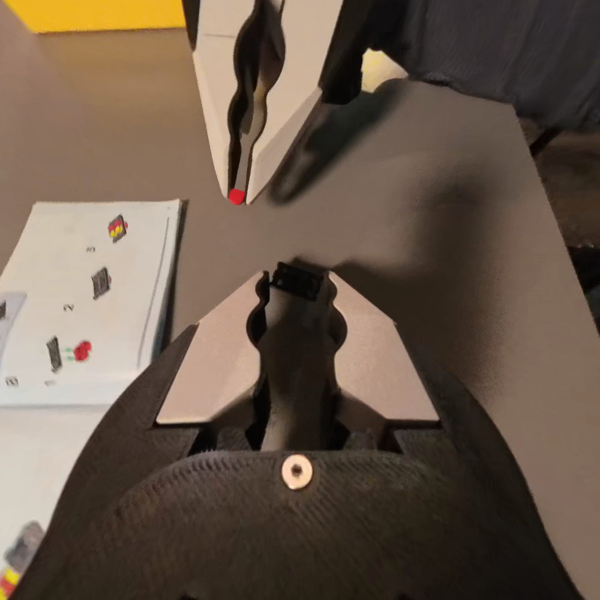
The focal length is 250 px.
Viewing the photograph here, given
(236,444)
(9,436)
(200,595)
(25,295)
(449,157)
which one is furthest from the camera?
(449,157)

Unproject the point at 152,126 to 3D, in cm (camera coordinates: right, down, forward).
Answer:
(-12.0, -14.1, 20.4)

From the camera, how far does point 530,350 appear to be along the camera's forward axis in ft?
0.504

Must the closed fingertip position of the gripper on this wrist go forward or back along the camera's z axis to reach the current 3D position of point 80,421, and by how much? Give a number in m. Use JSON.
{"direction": "back", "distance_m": 0.020}

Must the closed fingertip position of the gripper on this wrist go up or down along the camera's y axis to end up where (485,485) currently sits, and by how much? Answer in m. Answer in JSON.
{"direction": "down", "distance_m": 0.053}

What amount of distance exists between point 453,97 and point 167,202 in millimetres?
252

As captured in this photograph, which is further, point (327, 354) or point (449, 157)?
point (449, 157)

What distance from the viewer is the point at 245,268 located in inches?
6.63

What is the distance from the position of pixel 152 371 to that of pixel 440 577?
78 millimetres

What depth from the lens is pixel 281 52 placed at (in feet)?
0.501

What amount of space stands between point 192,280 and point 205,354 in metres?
0.098

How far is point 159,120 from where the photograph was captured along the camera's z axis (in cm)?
20.6

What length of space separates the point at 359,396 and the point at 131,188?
0.213 meters

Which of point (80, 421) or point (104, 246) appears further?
point (104, 246)

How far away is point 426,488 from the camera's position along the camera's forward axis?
4.8 cm

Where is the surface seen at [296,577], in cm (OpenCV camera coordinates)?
(-0.1, 4.2, 3.8)

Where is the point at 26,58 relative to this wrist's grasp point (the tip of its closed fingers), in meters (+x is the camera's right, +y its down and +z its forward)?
(-0.246, -0.202, 0.074)

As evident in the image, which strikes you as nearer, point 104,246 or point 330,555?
point 330,555

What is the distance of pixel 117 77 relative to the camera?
0.220 m

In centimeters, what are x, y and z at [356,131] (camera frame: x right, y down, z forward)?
(4.6, -13.7, 20.4)

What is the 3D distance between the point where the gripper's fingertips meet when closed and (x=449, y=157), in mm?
158

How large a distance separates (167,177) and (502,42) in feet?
0.860

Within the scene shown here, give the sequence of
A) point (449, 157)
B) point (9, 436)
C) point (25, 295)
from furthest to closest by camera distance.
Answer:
point (449, 157) > point (25, 295) > point (9, 436)

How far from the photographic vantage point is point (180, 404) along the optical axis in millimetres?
67

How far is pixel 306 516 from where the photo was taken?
44 millimetres

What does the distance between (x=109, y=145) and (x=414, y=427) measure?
0.886 feet

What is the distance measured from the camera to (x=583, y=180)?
1.071m
